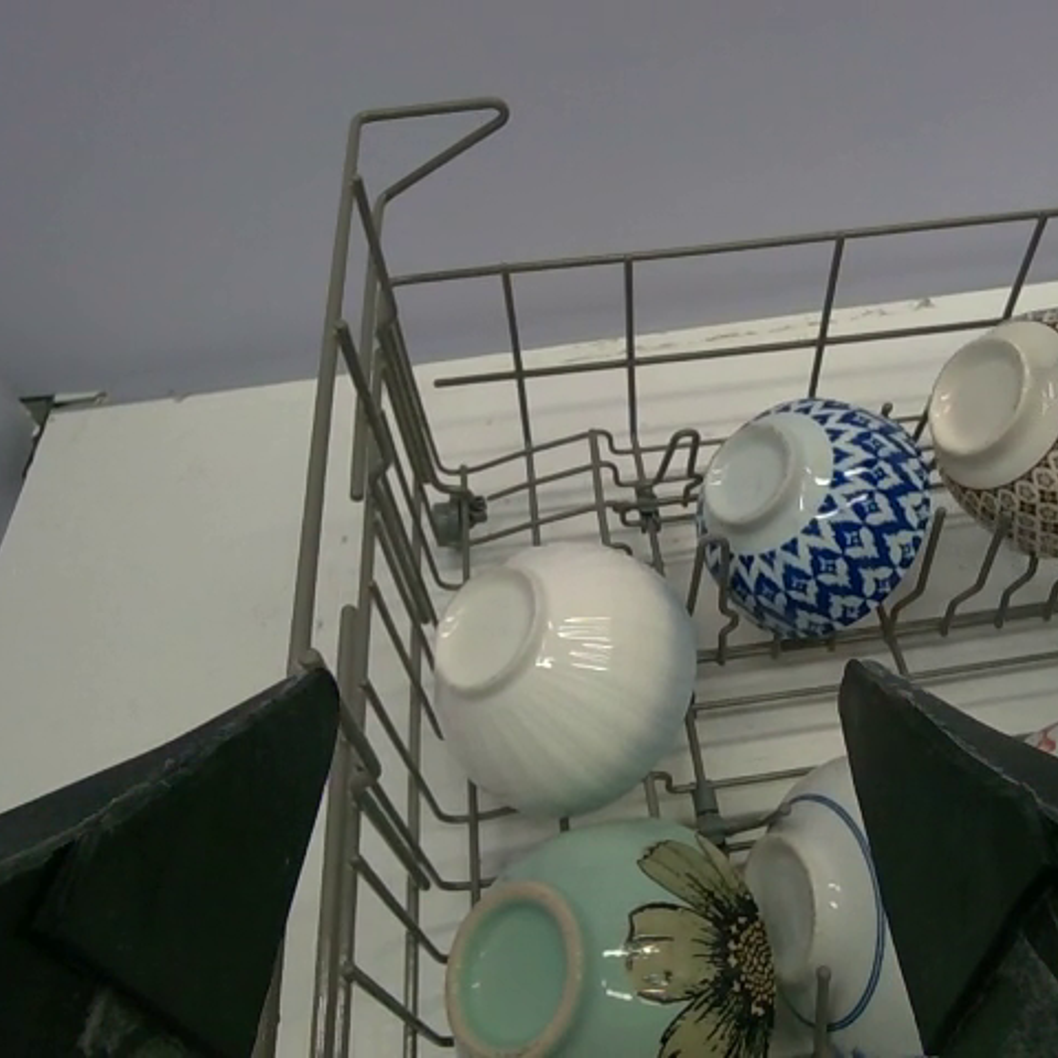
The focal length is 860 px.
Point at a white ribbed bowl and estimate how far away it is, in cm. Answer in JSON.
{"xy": [563, 673], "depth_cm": 27.2}
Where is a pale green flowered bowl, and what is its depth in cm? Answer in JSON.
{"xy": [602, 948], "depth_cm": 23.3}
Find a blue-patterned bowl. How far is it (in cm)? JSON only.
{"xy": [827, 512], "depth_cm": 32.1}
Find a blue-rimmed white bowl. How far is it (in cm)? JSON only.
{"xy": [823, 904], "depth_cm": 25.8}
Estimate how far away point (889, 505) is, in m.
0.322
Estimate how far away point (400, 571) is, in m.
0.313
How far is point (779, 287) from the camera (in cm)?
55.8
